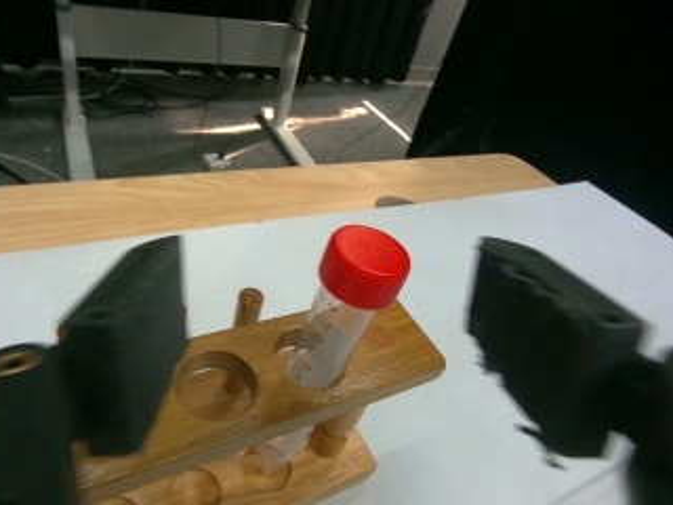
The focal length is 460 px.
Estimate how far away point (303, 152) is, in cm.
160.9
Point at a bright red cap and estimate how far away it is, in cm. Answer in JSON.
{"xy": [364, 264], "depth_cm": 10.6}
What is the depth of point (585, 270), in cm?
36.7
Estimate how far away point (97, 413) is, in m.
0.07
